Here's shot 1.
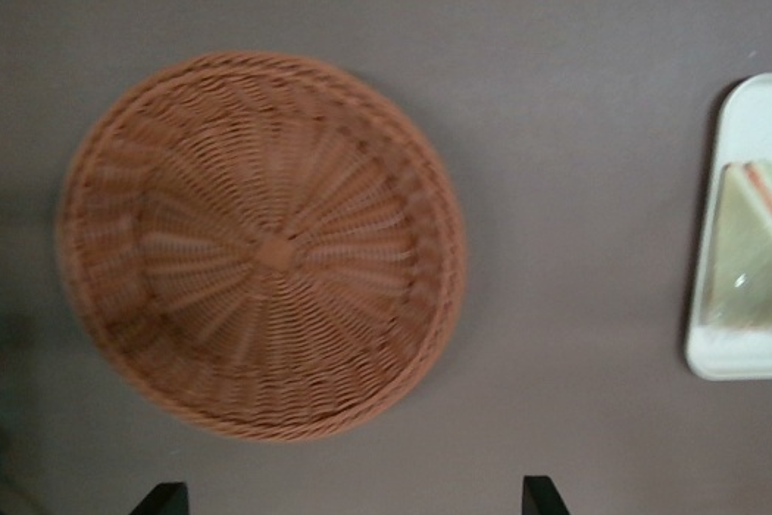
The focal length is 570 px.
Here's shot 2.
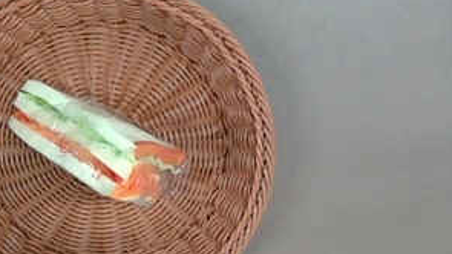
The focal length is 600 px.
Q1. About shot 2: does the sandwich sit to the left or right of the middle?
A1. Left

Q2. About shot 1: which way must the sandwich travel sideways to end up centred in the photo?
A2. Left

